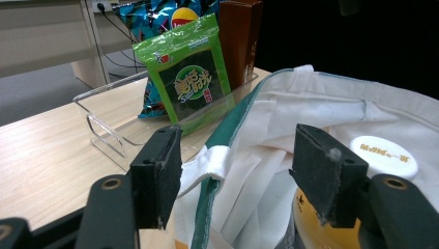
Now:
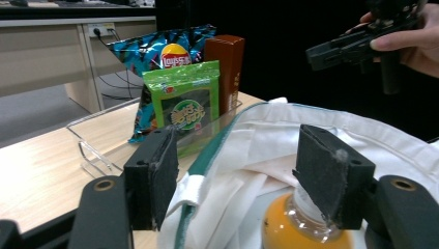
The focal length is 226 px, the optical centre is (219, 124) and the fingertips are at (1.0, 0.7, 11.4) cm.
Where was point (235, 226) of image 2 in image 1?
[254, 204]
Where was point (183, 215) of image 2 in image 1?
[206, 191]
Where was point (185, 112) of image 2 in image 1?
[189, 80]
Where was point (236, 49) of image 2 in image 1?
[254, 13]
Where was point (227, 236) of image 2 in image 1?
[246, 213]
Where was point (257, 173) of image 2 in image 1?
[275, 149]
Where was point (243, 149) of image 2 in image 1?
[263, 123]
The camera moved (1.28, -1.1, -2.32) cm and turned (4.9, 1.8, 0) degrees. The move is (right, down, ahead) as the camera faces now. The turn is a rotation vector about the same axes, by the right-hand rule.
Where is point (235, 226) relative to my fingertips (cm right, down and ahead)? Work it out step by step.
Match in image 1: (254, 204)
Lens distortion: small
With the camera's turn undone = (254, 204) rotated by (-4.9, -1.8, 0) degrees = (248, 226)
Shift in x = 248 - 235 = 13 px
Pixels from centre = 248 - 219 = 29 px
Depth = (focal length * move right - pixels from centre * move ahead) / shift = (226 * 1.28 - 29 * (-2.32)) / 13 = (289.28 - (-67.28)) / 13 = 356.56 / 13 = 27.4 cm
Right of the camera = (x - centre x) * depth / focal length = (235 - 219) * 27.4 / 226 = 1.9 cm
Down from the camera = (y - centre y) * depth / focal length = (226 - 124) * 27.4 / 226 = 12.4 cm
Offset = (right, down, depth) - fingertips = (1.9, 12.4, 27.4) - (1.0, 0.7, 11.4) = (0.9, 11.7, 16.0) cm
Is that point where the fingertips would close? no
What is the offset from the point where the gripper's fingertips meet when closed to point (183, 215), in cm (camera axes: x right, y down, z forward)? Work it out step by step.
Match in image 1: (206, 191)
Lens distortion: small
With the camera's turn undone = (206, 191) rotated by (-4.9, -1.8, 0) degrees = (198, 213)
Shift in x = 198 - 183 = 15 px
Pixels from centre = 198 - 219 = -21 px
Depth = (focal length * move right - pixels from centre * move ahead) / shift = (226 * 1.28 - (-21) * (-2.32)) / 15 = (289.28 - 48.72) / 15 = 240.56 / 15 = 16.0 cm
Right of the camera = (x - centre x) * depth / focal length = (183 - 219) * 16.0 / 226 = -2.5 cm
Down from the camera = (y - centre y) * depth / focal length = (215 - 124) * 16.0 / 226 = 6.4 cm
Offset = (right, down, depth) - fingertips = (-2.5, 6.4, 16.0) - (1.0, 0.7, 11.4) = (-3.5, 5.7, 4.6) cm
Is that point where the fingertips would close? no
